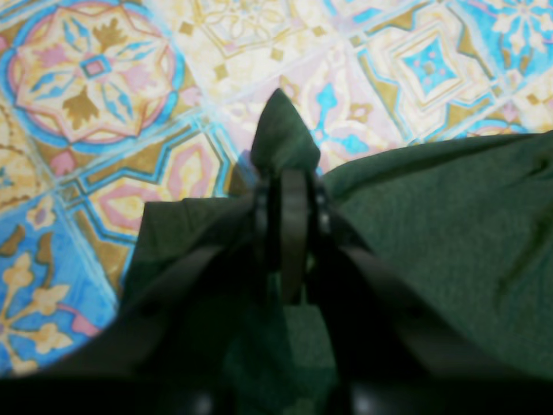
Query: Say the depth of the point at column 206, row 174.
Result: 16.8 centimetres
Query: distance the point at column 206, row 174 and the point at column 405, row 259
Result: 11.5 centimetres
Query: Quick sanity check: the point at column 491, row 214 more than 30 centimetres out from the camera? Return a boolean.
Result: false
Query: the point at column 114, row 190 vs the point at column 378, row 76, which is further away
Result: the point at column 378, row 76
Query: i need the depth for the point at column 68, row 26
Result: 17.1 centimetres
Query: Camera distance of the point at column 30, row 100?
Result: 16.2 centimetres
